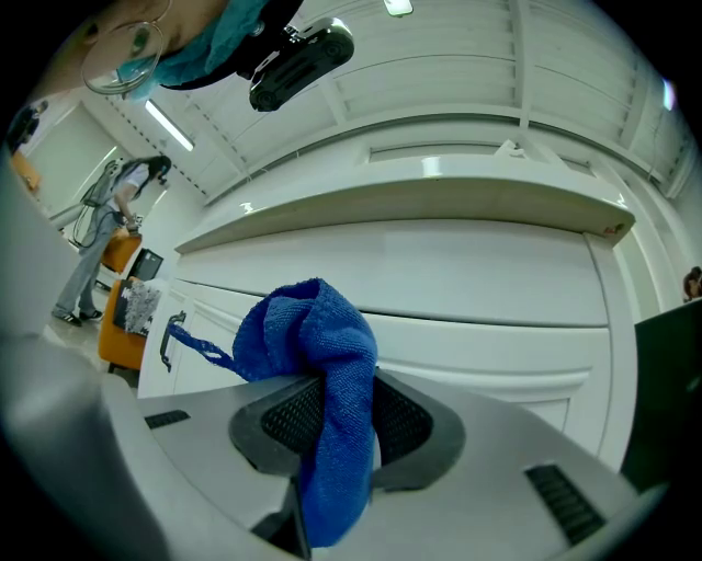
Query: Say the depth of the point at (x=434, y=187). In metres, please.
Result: Roughly 0.117 metres from the viewpoint.
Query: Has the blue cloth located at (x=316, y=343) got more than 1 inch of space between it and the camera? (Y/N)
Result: Y
